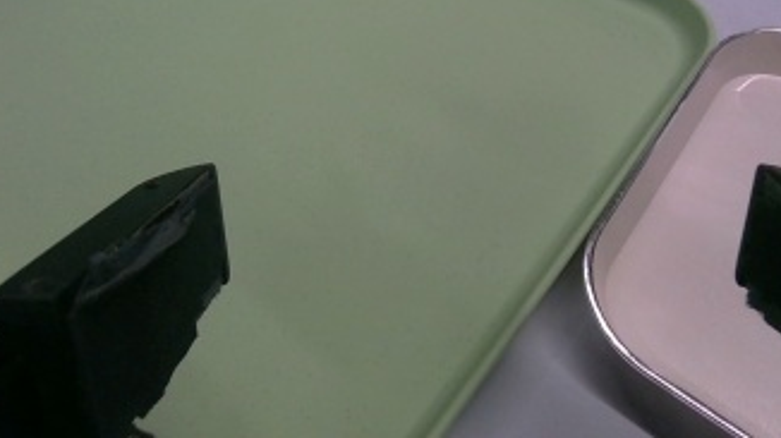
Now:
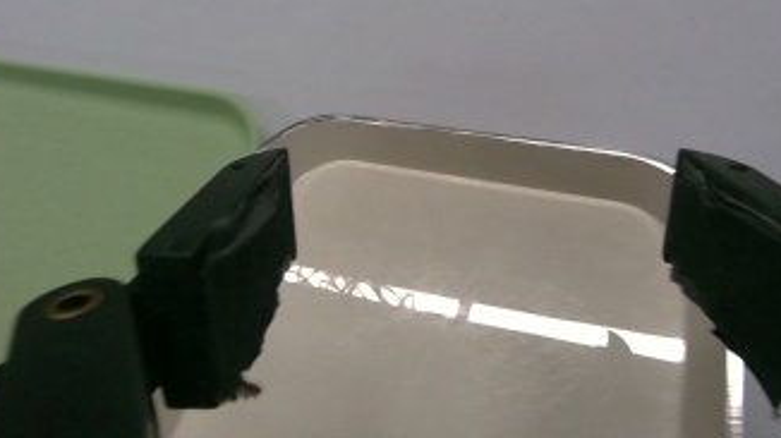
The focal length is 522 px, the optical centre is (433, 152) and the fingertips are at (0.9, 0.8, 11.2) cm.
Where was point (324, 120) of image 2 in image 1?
[773, 32]
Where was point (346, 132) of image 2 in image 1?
out of view
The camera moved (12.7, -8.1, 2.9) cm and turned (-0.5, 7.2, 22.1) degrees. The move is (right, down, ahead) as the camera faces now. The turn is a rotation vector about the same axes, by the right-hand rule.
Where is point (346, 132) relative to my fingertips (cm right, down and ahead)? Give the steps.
Same point in image 1: out of view, so can't triangulate
Estimated depth ~ 18.3 cm
Right of the camera = (x - centre x) * depth / focal length = (346 - 433) * 18.3 / 522 = -3.1 cm
Down from the camera = (y - centre y) * depth / focal length = (132 - 152) * 18.3 / 522 = -0.7 cm
Offset = (right, down, depth) - fingertips = (-3.1, -0.7, 18.3) - (0.9, 0.8, 11.2) = (-4.0, -1.5, 7.1) cm
Between the fingers? no
